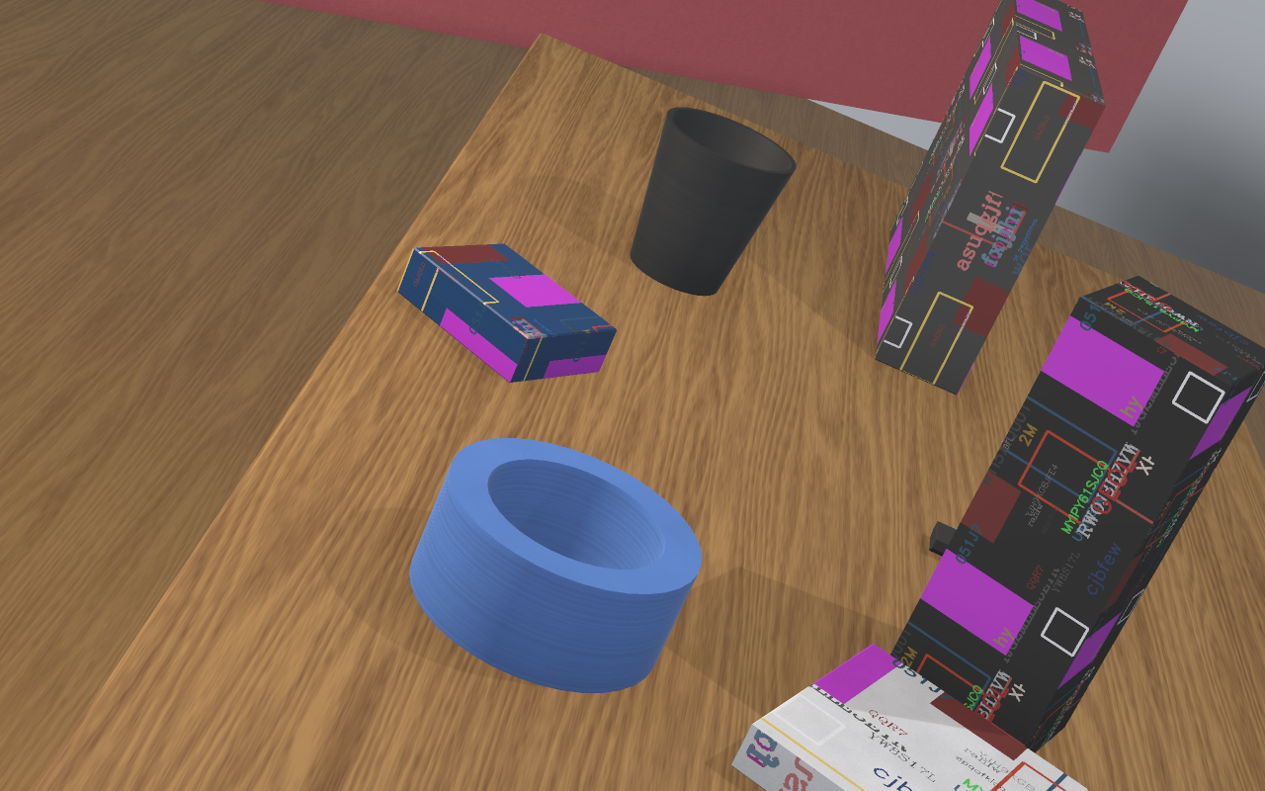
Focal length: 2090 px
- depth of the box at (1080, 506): 0.84 m
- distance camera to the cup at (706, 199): 1.20 m
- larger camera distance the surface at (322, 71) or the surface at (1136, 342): the surface at (322, 71)
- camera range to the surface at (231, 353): 3.01 m
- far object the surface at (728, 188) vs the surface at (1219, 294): the surface at (1219, 294)
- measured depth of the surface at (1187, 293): 5.29 m
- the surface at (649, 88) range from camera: 1.58 m
